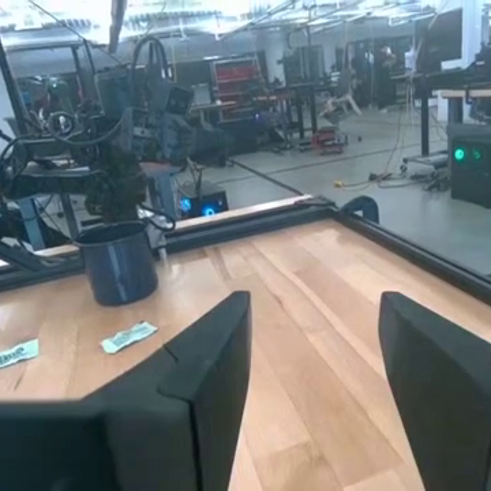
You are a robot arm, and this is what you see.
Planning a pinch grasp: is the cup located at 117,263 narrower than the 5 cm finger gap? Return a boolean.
False

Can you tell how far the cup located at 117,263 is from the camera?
56.6 cm

